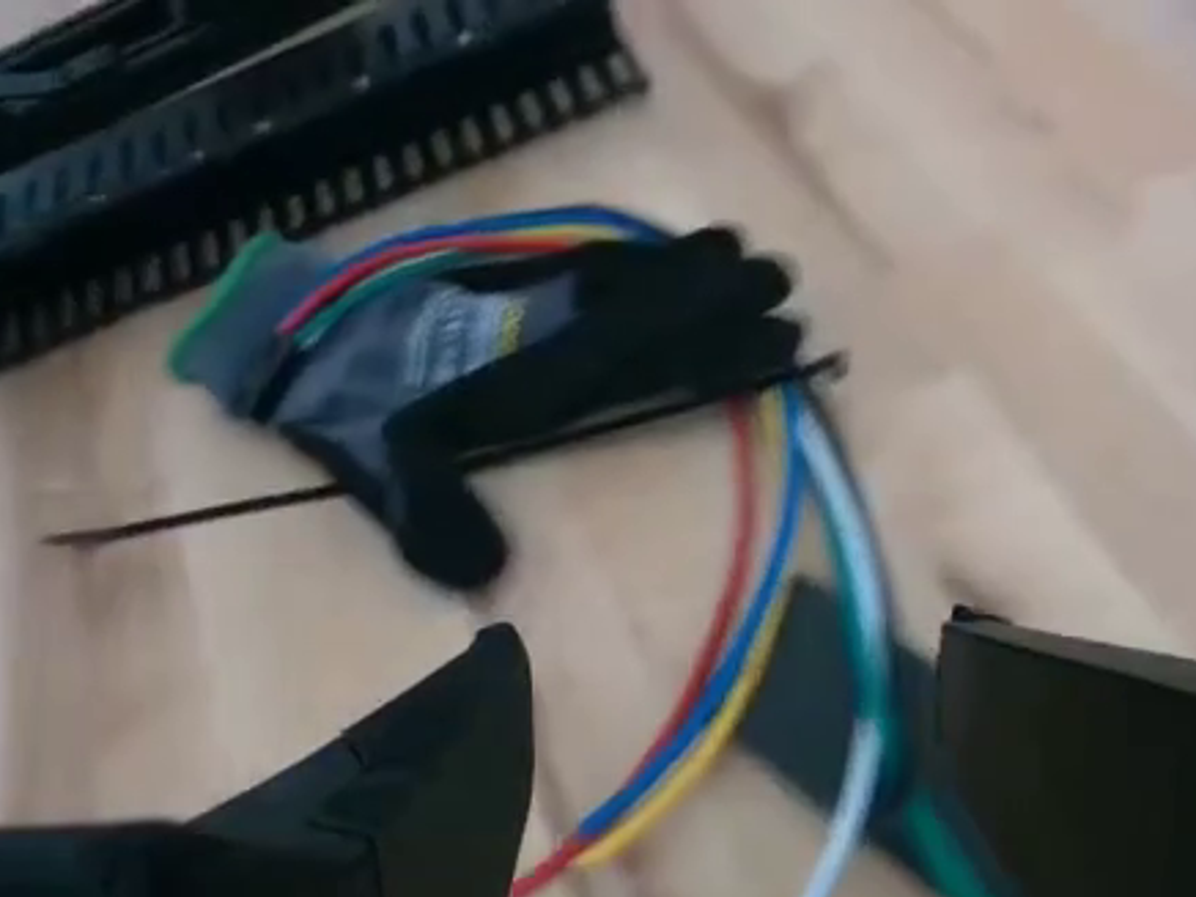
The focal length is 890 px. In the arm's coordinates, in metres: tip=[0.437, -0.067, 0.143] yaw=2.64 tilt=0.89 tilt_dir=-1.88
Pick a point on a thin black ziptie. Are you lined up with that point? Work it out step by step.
Thin black ziptie: pixel (250, 506)
Going straight down, the gripper lands at: (817, 830)
Error right in the image ≈ -0.192 m
Error up in the image ≈ 0.118 m
Image right, in the arm's axes = (cos(yaw), sin(yaw)) = (cos(2.64), sin(2.64)) = (-0.877, 0.481)
Image up, in the arm's axes = (-sin(yaw), cos(yaw)) = (-0.481, -0.877)
Move = error right × image right + error up × image up = -0.192 × (-0.877, 0.481) + 0.118 × (-0.481, -0.877) = (0.112, -0.196) m
Goal = tip + move = (0.437, -0.067) + (0.112, -0.196) = (0.549, -0.263) m
Distance to move = √(0.112² + (-0.196)²) = 0.226 m
Lined up (within 0.02 m)? 0.226 ≥ 0.02, so no
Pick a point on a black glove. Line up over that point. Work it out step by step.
Black glove: pixel (508, 371)
Going straight down, the gripper lands at: (817, 830)
Error right in the image ≈ -0.086 m
Error up in the image ≈ 0.144 m
Image right, in the arm's axes = (cos(yaw), sin(yaw)) = (cos(2.64), sin(2.64)) = (-0.877, 0.481)
Image up, in the arm's axes = (-sin(yaw), cos(yaw)) = (-0.481, -0.877)
Move = error right × image right + error up × image up = -0.086 × (-0.877, 0.481) + 0.144 × (-0.481, -0.877) = (0.006, -0.168) m
Goal = tip + move = (0.437, -0.067) + (0.006, -0.168) = (0.443, -0.235) m
Distance to move = √(0.006² + (-0.168)²) = 0.168 m
Already lined up (within 0.02 m)? 0.168 ≥ 0.02, so no
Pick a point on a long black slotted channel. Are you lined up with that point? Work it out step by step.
Long black slotted channel: pixel (179, 193)
Going straight down, the gripper lands at: (817, 830)
Error right in the image ≈ -0.233 m
Error up in the image ≈ 0.251 m
Image right, in the arm's axes = (cos(yaw), sin(yaw)) = (cos(2.64), sin(2.64)) = (-0.877, 0.481)
Image up, in the arm's axes = (-sin(yaw), cos(yaw)) = (-0.481, -0.877)
Move = error right × image right + error up × image up = -0.233 × (-0.877, 0.481) + 0.251 × (-0.481, -0.877) = (0.084, -0.332) m
Goal = tip + move = (0.437, -0.067) + (0.084, -0.332) = (0.521, -0.399) m
Distance to move = √(0.084² + (-0.332)²) = 0.342 m
Lined up (within 0.02 m)? 0.342 ≥ 0.02, so no
